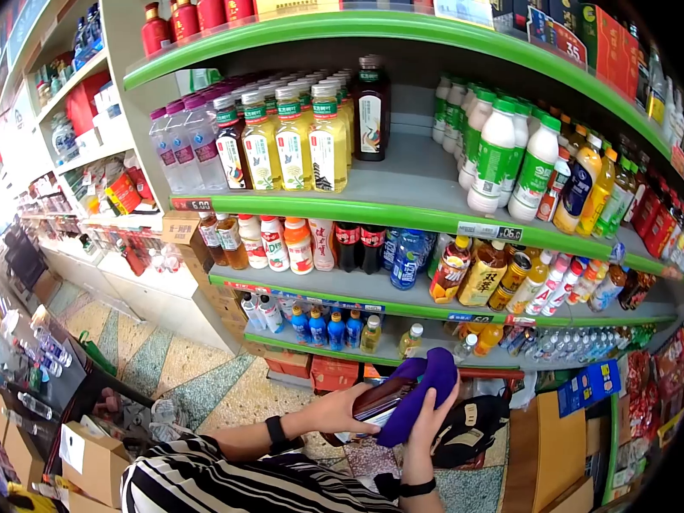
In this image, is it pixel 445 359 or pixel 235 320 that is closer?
pixel 445 359

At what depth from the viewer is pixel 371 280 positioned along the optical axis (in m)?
0.705

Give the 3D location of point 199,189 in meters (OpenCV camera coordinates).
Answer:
(-0.311, -0.149, 0.505)

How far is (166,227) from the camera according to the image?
787 millimetres

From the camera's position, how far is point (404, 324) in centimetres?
89.0

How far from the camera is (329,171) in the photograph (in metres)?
0.451

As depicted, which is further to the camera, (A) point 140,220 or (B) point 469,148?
(A) point 140,220

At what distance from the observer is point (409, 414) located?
349 millimetres

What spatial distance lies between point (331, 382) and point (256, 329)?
421 mm

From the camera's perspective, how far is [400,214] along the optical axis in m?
0.483

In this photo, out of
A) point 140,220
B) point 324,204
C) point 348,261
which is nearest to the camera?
point 324,204

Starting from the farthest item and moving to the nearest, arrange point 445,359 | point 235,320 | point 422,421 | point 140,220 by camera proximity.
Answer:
point 235,320, point 140,220, point 445,359, point 422,421

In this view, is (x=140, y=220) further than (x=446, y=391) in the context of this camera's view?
Yes

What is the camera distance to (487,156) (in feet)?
1.186

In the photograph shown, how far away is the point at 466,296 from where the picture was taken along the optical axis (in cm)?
61.2

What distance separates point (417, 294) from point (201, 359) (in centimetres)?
139.2

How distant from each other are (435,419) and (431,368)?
89 millimetres

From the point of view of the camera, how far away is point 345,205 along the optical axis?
49.3cm

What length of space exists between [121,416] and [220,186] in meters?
1.667

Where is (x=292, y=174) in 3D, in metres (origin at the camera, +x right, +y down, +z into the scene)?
(-0.089, -0.152, 0.465)

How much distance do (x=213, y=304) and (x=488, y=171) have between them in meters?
1.228

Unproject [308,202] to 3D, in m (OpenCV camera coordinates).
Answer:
(-0.064, -0.105, 0.502)

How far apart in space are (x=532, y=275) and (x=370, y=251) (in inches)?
16.70
